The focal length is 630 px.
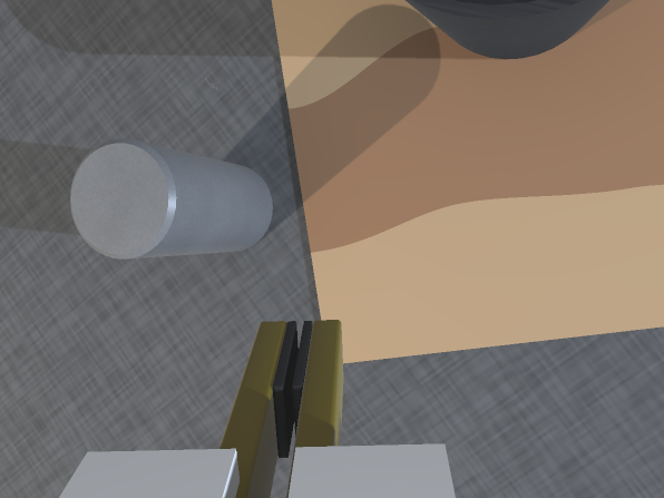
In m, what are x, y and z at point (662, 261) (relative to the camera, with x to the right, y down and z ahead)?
(0.108, 0.004, 0.199)

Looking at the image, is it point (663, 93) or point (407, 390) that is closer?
point (663, 93)

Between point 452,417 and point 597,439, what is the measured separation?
0.049 meters

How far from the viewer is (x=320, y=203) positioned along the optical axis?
0.762ft

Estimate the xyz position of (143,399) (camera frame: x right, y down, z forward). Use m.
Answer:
(-0.076, 0.061, 0.258)

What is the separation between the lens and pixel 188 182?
18.0 centimetres

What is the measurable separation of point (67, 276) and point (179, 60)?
101 mm

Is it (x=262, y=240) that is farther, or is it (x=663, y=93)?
(x=262, y=240)

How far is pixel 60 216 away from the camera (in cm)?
26.7

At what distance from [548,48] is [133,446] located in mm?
219

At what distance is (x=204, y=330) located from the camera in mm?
250

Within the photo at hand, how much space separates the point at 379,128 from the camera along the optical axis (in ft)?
0.739

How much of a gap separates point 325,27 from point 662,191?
0.427 ft

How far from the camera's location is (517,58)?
0.688ft

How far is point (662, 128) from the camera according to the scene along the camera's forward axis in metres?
0.198

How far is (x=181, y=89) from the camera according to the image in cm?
25.0
